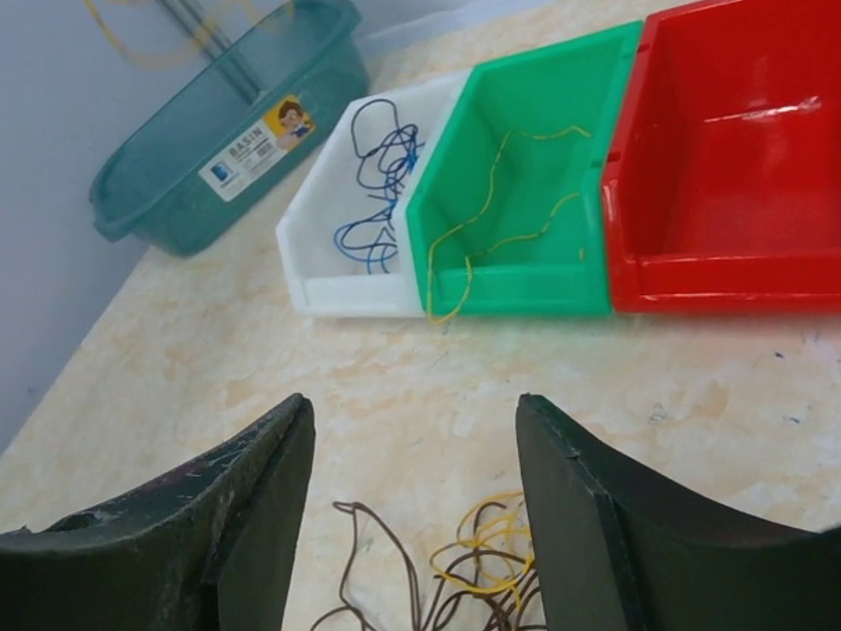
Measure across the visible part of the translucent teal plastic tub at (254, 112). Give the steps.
True size ≈ 34.1 cm
Edge pixels: (116, 240), (359, 17)
Size in the image = √((359 − 116)² + (240 − 17)²) = 330 px
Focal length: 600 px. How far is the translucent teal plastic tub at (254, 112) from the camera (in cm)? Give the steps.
Distance = focal length × true size ÷ size in the image = 600 × 34.1 ÷ 330 = 62.0 cm
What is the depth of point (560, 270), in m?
0.322
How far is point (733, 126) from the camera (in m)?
0.377
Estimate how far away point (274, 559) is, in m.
0.110
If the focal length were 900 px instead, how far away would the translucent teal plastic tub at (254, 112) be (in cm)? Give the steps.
Distance = focal length × true size ÷ size in the image = 900 × 34.1 ÷ 330 = 93.0 cm
